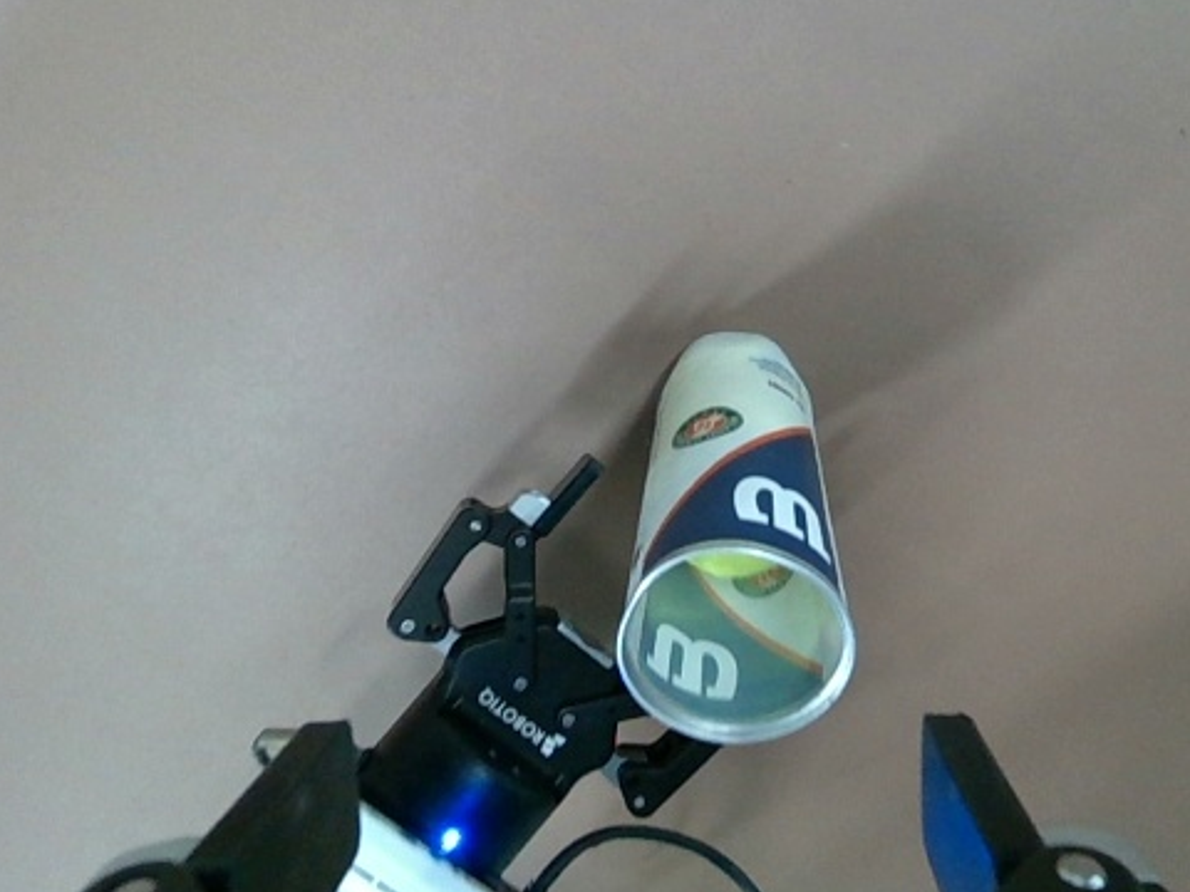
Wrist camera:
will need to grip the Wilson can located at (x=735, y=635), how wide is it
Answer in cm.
6.1 centimetres.
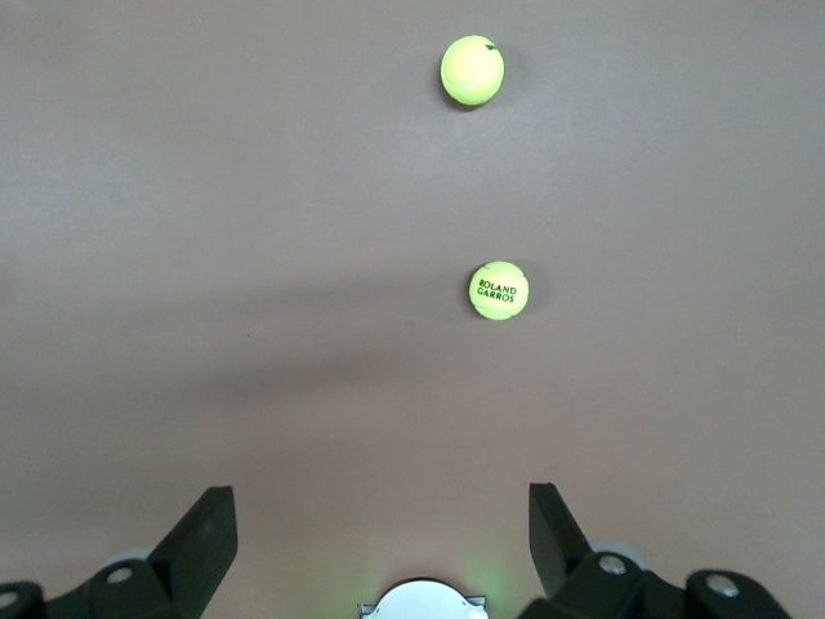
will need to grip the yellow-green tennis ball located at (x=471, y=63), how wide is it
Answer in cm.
6.5 centimetres.
